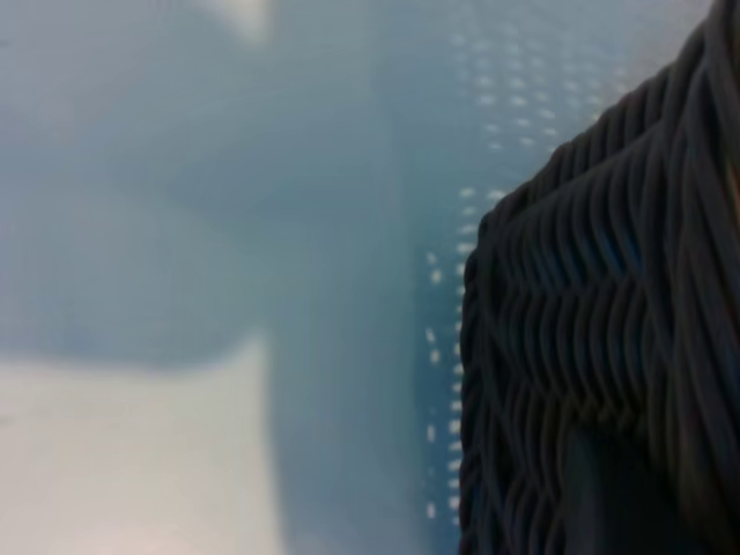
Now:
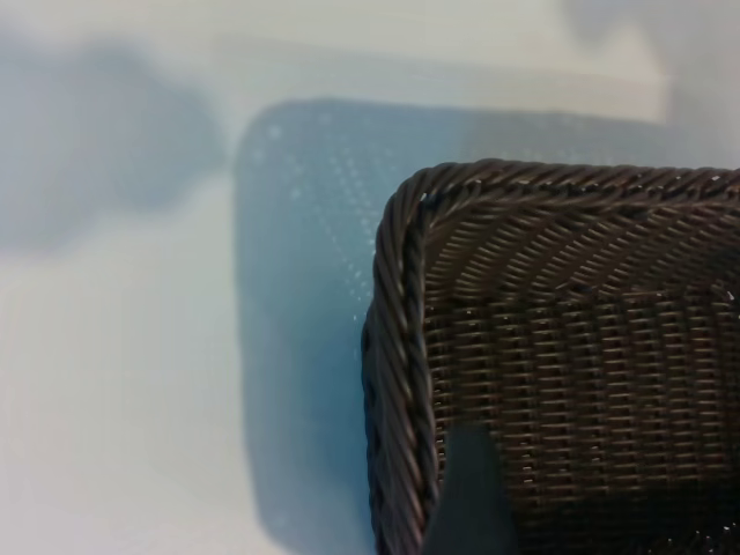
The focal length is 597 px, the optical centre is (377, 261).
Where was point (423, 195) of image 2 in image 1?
moved
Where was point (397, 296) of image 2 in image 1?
moved
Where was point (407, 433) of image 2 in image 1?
moved
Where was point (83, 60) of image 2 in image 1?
out of view
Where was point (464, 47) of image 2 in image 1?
out of view
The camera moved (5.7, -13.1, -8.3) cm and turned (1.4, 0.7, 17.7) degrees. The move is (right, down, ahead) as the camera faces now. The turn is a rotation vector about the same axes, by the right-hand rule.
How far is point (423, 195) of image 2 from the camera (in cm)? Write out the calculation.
Same point in image 1: it moved, so can't triangulate
Depth ≈ 11.5 cm
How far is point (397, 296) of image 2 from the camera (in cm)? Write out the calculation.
Same point in image 1: it moved, so can't triangulate
Depth ≈ 11.1 cm
